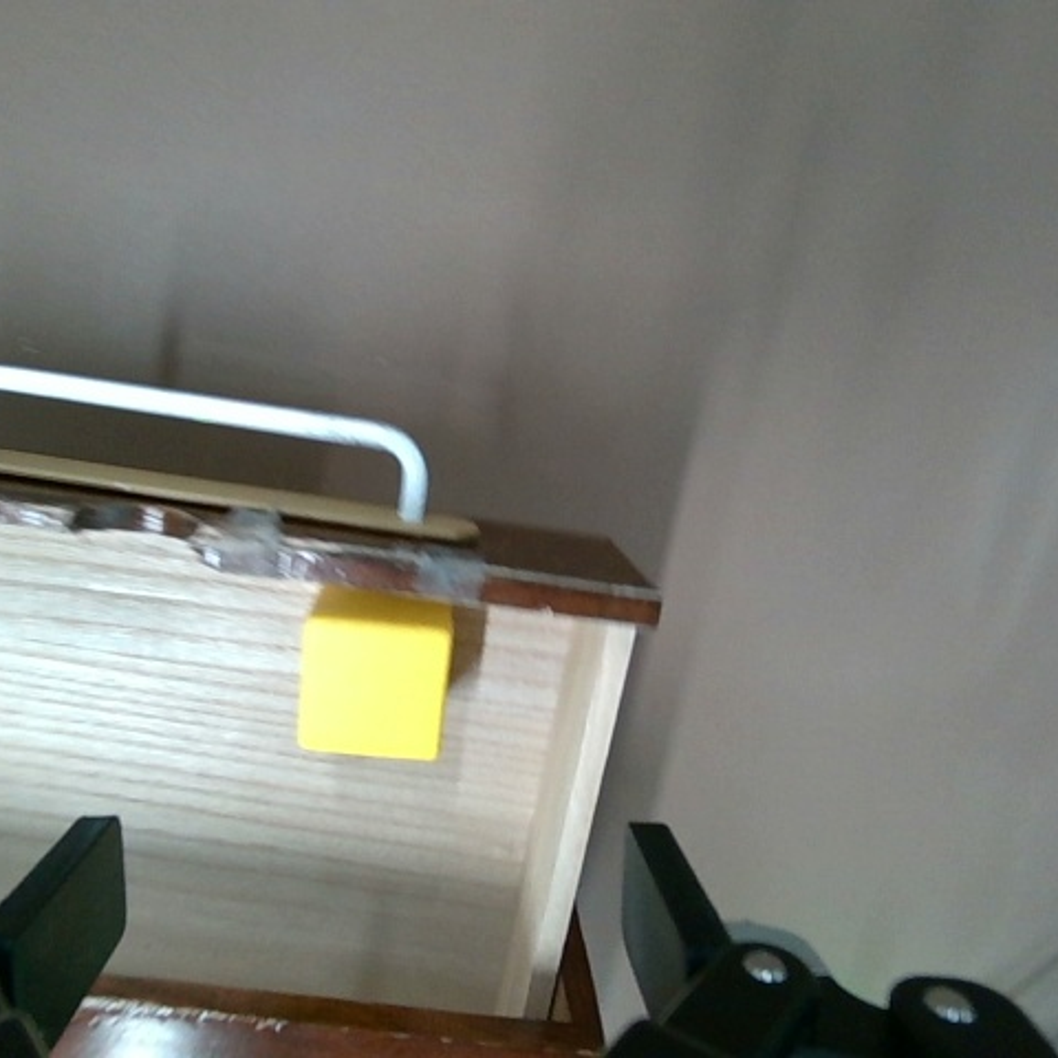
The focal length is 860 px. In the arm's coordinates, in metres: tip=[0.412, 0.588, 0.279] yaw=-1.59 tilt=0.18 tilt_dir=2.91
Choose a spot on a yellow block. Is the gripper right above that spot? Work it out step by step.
Yellow block: pixel (375, 655)
Where the gripper would land: (415, 599)
Error right in the picture ≈ -0.013 m
Error up in the picture ≈ -0.016 m
Picture right, in the arm's axes = (cos(yaw), sin(yaw)) = (cos(-1.59), sin(-1.59)) = (-0.019, -1.000)
Picture up, in the arm's axes = (-sin(yaw), cos(yaw)) = (1.000, -0.019)
Move = error right × picture right + error up × picture up = -0.013 × (-0.019, -1.000) + (-0.016) × (1.000, -0.019) = (-0.016, 0.013) m
New position = tip + move = (0.412, 0.588) + (-0.016, 0.013) = (0.396, 0.601) m
Distance to move = √((-0.016)² + 0.013²) = 0.021 m
Lined up (within 0.02 m)? 0.021 ≥ 0.02, so no
